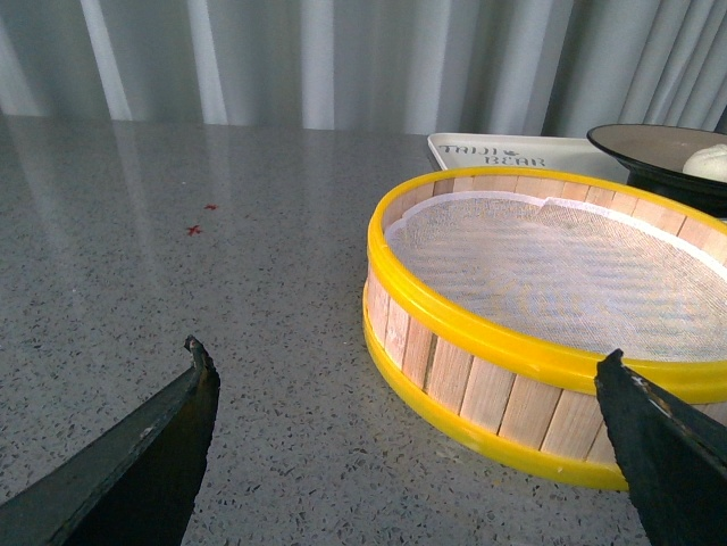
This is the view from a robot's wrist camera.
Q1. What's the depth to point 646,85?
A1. 64.6 cm

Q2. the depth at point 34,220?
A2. 39.0 cm

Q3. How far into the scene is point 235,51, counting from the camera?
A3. 62.4 cm

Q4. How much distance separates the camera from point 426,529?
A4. 17.6 cm

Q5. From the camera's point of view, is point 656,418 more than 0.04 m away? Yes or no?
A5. yes

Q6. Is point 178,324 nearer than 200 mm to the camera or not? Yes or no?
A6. no

